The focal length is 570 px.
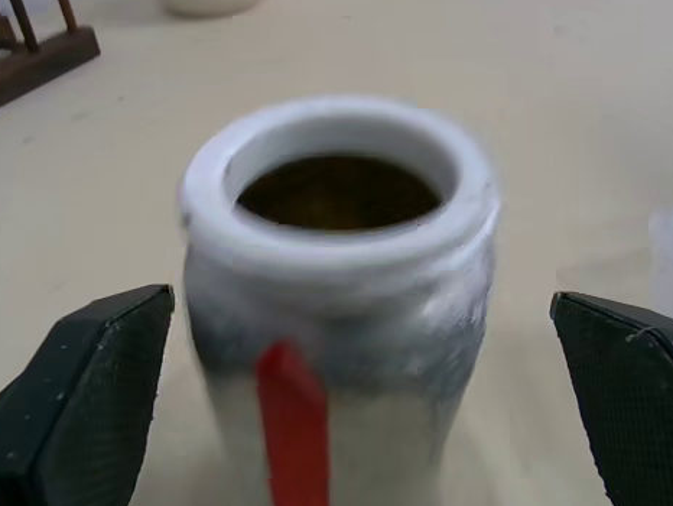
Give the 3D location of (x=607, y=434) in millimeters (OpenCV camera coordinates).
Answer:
(41, 27, 85)

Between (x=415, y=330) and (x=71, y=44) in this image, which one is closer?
(x=415, y=330)

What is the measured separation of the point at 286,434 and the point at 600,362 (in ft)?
0.160

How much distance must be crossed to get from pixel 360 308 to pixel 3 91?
407 millimetres

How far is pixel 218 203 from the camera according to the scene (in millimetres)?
78

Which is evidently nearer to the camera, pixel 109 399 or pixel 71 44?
pixel 109 399

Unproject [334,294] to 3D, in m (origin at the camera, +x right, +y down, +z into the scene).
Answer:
(0.000, 0.005, 0.068)

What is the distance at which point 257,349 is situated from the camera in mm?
78

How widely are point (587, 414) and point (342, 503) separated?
0.044 meters

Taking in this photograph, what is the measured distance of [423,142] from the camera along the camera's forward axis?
82 mm

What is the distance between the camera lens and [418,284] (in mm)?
69

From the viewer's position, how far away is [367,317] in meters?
0.072

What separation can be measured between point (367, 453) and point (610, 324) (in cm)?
4.1

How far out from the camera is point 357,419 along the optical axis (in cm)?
8.2

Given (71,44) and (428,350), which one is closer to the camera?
(428,350)

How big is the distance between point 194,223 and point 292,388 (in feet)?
0.087

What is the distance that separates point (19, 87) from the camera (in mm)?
395

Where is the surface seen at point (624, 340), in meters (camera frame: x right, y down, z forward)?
(0.040, 0.012, 0.079)

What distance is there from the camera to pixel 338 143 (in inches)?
3.42

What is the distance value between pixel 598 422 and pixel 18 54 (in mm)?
454

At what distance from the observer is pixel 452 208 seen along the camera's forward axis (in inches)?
2.78
